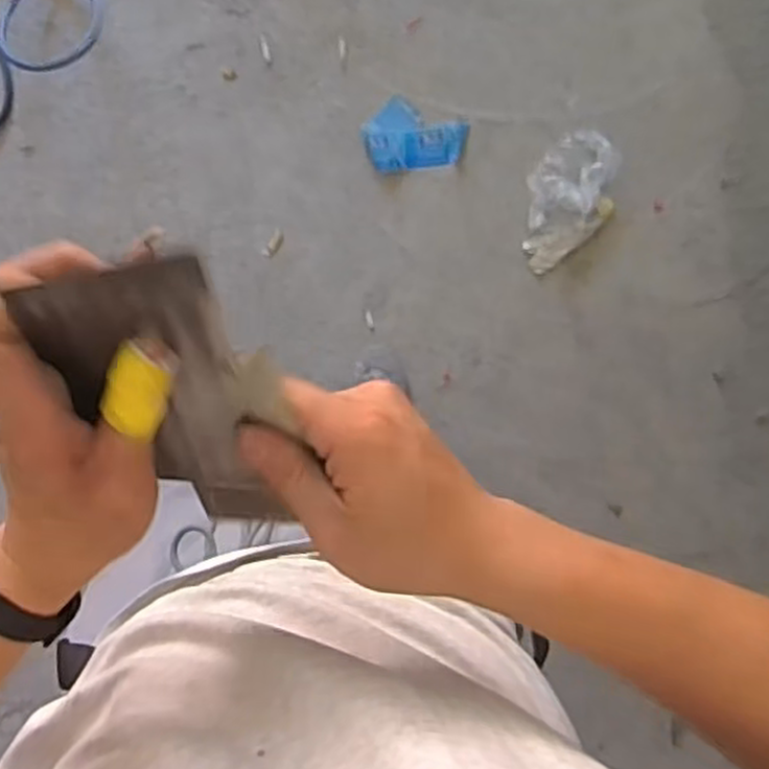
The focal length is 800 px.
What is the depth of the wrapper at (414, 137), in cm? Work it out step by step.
Opposite edges: (362, 134), (468, 134)
Real size: about 17.6 cm
Size in the image = 468 - 362 = 106 px
Depth = focal length * real size / size in the image = 800 * 17.6 / 106 = 132.8 cm
